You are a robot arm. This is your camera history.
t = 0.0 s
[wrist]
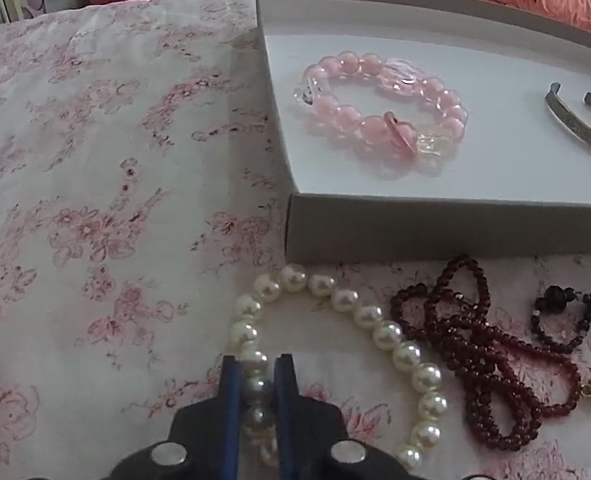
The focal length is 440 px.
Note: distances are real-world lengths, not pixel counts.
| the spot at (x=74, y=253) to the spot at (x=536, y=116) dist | 260 mm. |
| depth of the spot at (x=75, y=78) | 227 mm. |
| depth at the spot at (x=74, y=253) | 149 mm. |
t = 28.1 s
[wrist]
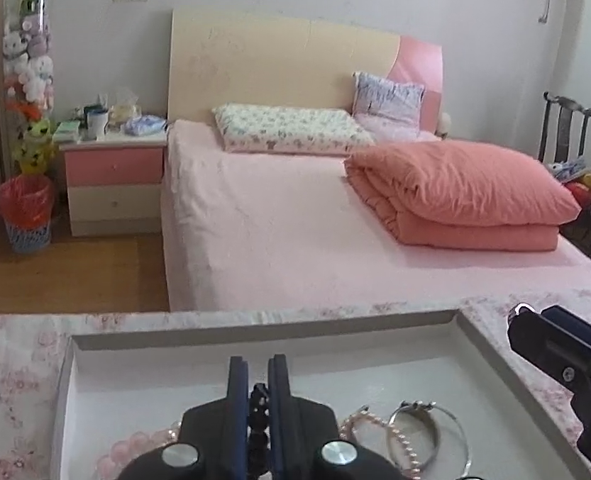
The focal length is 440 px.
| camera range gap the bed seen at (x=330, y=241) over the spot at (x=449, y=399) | 882 mm. |
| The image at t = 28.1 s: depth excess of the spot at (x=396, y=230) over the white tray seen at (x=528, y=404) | 989 mm. |
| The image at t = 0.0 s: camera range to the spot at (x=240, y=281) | 148 mm. |
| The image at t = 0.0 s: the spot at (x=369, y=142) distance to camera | 195 mm. |
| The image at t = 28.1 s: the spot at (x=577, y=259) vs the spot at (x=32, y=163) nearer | The spot at (x=577, y=259). |
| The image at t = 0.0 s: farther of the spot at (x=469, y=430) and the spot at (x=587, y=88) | The spot at (x=587, y=88). |
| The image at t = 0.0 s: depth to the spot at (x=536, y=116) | 233 mm. |
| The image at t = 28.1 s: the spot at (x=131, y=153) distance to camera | 1732 mm. |
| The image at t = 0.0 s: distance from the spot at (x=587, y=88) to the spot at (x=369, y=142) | 230 mm. |
